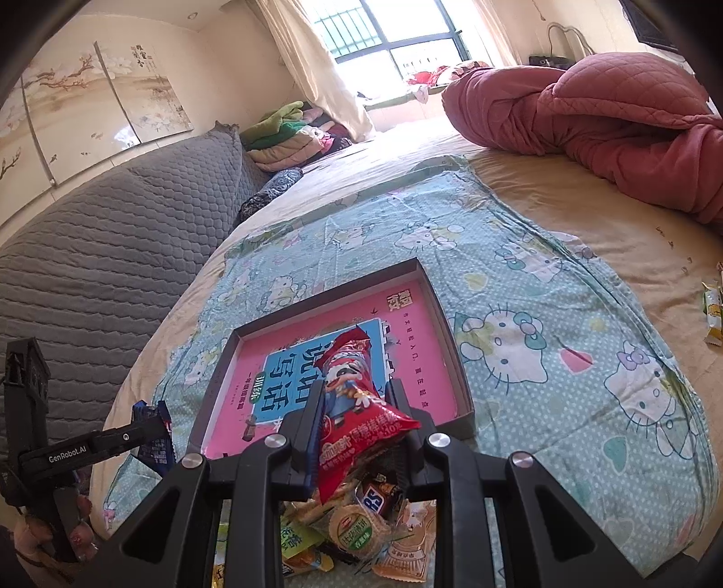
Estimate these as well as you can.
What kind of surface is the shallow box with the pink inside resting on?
It is resting on a light blue Hello Kitty patterned cloth spread over a bed.
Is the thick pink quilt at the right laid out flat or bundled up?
Bundled up
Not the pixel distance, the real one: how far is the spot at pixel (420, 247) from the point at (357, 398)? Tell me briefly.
Looks like 36.5 centimeters.
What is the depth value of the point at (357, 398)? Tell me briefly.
Looks like 9.1 centimeters.
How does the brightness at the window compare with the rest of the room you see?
The window is very bright and washed out, while the rest of the room is dimmer.
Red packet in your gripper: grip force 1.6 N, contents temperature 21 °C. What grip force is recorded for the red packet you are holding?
The recorded grip force is 1.6 N.
